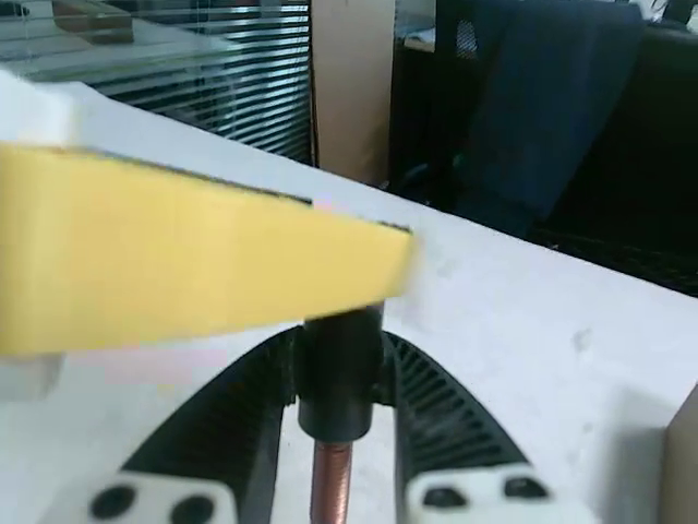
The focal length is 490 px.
- Which one is closer to the lens, point (661, 465) or point (668, 265), in this image?
- Point (661, 465)
- Which one is more distant from the lens: point (63, 62) or point (378, 487)?
- Point (63, 62)
- What's the camera depth reading for point (216, 397)?
- 10.0 cm
- How far from the camera would you say point (566, 459) is?
- 23.1 cm
